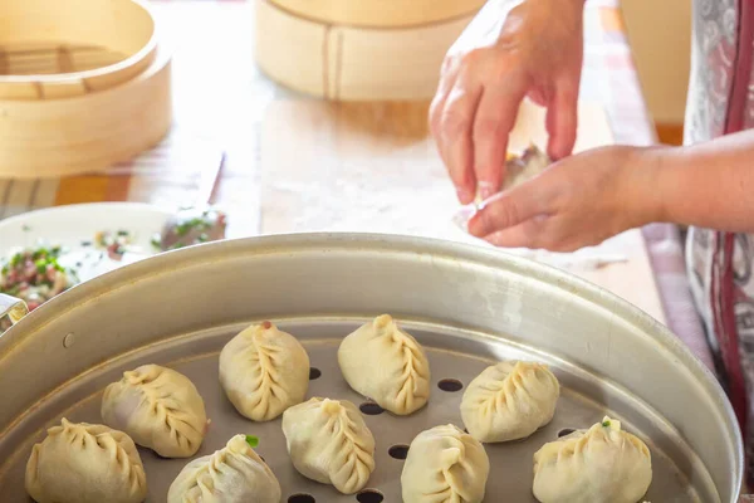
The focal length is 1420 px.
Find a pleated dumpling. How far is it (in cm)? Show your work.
Location: (157, 410)
Edges: (109, 385), (204, 434)
Span in pixels = √((204 - 109)² + (434 - 385)²) = 107 px
Real span ≈ 7.5 cm
Distance from the camera = focal length · real span / span in pixels = 1420 · 7.5 / 107 = 99.5 cm
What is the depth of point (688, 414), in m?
0.973
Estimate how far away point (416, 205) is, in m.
1.448
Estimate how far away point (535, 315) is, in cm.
104.2
